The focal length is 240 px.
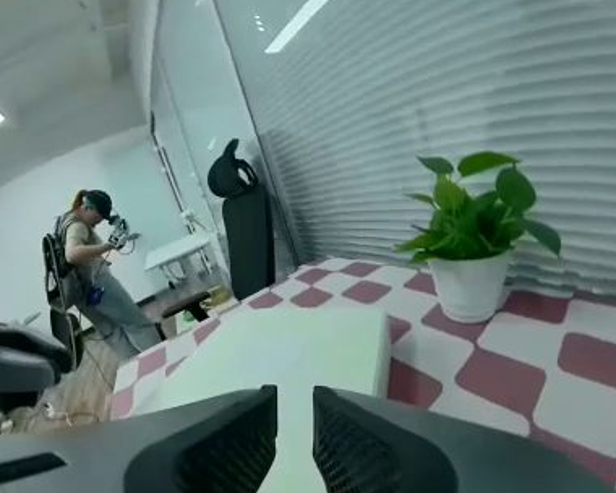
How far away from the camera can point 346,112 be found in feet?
1.684

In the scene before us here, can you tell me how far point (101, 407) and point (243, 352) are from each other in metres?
2.008

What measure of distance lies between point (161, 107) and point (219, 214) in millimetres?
1405

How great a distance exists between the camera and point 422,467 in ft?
0.168

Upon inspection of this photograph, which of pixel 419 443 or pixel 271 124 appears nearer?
pixel 419 443

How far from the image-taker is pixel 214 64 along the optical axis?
2.794ft

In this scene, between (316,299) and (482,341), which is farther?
(316,299)

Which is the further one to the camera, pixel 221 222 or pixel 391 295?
pixel 221 222

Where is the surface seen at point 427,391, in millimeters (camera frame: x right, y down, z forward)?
(125, 146, 216)

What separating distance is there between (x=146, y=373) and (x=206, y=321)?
176 mm

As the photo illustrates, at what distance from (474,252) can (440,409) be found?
0.171 meters

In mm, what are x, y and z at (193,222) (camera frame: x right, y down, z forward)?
(-1003, -218, 2029)

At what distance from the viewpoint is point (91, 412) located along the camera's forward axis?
1.174 metres

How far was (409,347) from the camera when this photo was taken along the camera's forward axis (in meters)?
0.284

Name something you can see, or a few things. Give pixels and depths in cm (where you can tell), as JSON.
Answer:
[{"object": "person", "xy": [89, 263]}, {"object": "board", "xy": [294, 333], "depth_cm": 28.0}]

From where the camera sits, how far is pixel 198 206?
6.667ft

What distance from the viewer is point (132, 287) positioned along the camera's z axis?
300.4 centimetres

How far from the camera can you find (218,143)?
3.787 feet
